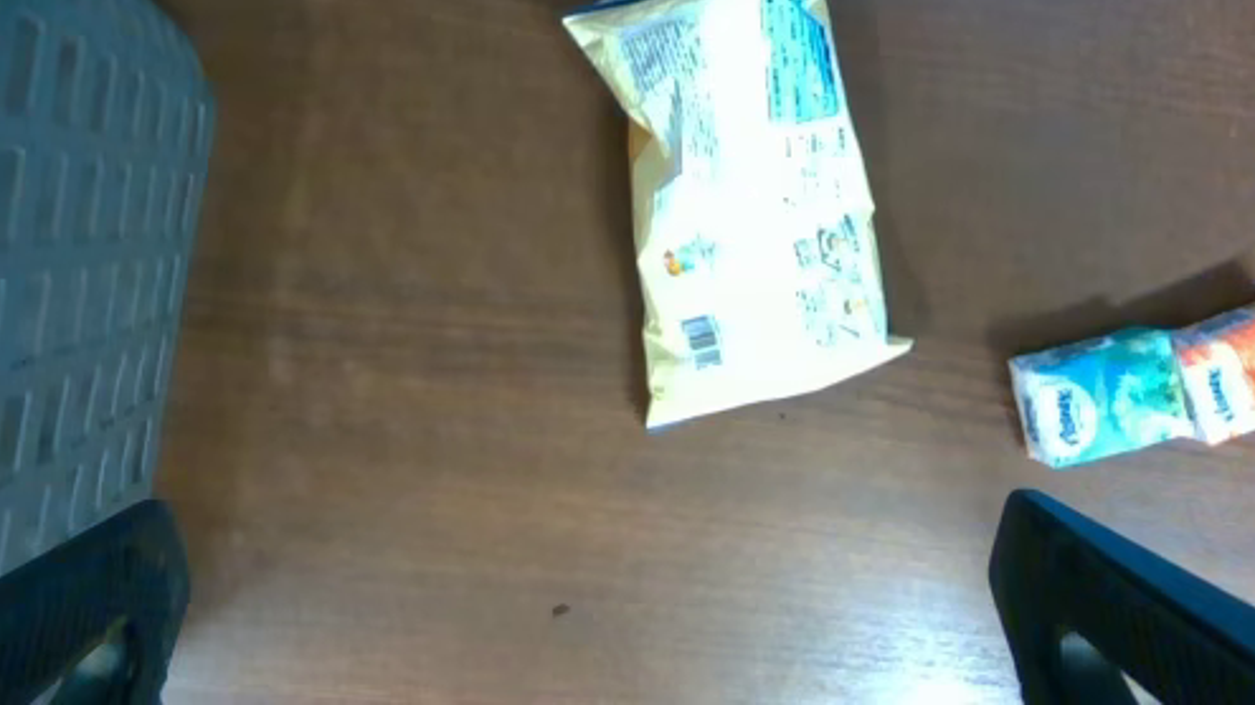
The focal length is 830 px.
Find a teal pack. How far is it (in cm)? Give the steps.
Location: (1096, 386)
Edge pixels: (1023, 416), (1180, 378)
Size in the image = sqrt((1180 - 1023)**2 + (416 - 378)**2) = 162 px
True size ~ 7.7 cm
Depth = focal length * true size / size in the image = 830 * 7.7 / 162 = 39.5 cm
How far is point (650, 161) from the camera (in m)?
0.382
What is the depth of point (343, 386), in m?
0.412
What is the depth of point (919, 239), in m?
0.425
